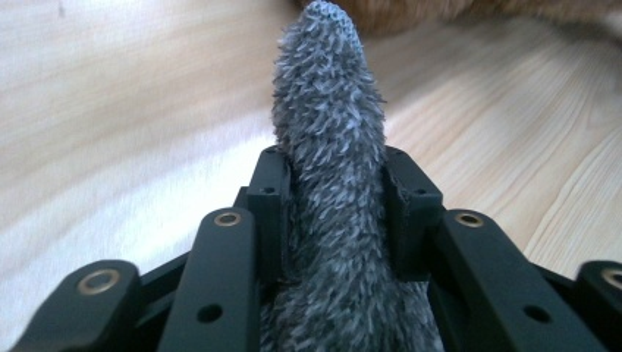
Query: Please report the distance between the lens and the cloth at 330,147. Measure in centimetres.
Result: The estimated depth of the cloth at 330,147 from the camera is 9.0cm.
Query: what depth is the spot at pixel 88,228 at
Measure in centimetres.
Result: The distance from the camera to the spot at pixel 88,228 is 11.5cm.
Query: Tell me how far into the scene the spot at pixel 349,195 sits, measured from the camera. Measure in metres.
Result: Relative to the camera, the spot at pixel 349,195 sits at a depth of 0.085m.
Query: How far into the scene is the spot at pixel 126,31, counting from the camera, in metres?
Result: The camera is separated from the spot at pixel 126,31 by 0.151m.
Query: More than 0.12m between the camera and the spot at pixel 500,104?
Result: yes
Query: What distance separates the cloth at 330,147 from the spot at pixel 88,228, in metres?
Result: The spot at pixel 88,228 lies at a distance from the cloth at 330,147 of about 0.094m.
